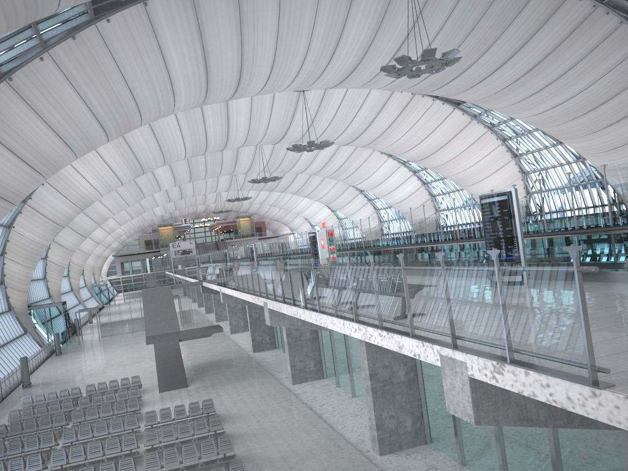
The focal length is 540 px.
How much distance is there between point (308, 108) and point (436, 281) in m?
43.6

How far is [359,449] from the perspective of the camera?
658 inches

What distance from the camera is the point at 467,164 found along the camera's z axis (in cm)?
5627

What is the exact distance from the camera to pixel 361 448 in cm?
1677

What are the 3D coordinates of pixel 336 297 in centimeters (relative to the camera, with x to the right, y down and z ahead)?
(40, 106, 939)

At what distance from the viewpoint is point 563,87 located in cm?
3702

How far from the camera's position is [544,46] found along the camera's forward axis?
34.0 metres

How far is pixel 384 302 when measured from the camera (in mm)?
7489

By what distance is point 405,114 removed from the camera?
50775 mm

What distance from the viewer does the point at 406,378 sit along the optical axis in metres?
16.3

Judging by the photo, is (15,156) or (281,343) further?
(281,343)

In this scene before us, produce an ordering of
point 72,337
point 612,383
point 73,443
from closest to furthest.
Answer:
point 612,383
point 73,443
point 72,337

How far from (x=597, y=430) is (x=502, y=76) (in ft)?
103

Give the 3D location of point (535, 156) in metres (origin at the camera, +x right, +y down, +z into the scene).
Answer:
(21.27, -7.56, 52.17)

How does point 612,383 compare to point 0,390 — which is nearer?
point 612,383

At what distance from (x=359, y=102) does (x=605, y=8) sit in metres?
21.3

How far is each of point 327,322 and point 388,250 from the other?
857 cm

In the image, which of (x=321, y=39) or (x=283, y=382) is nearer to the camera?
(x=283, y=382)

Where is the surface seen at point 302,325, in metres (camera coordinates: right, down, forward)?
(-0.32, 2.57, 15.48)

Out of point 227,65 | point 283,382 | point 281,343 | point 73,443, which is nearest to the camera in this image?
point 73,443

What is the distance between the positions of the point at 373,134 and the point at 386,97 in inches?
214

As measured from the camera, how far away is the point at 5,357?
36.4 m

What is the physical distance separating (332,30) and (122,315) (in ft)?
112
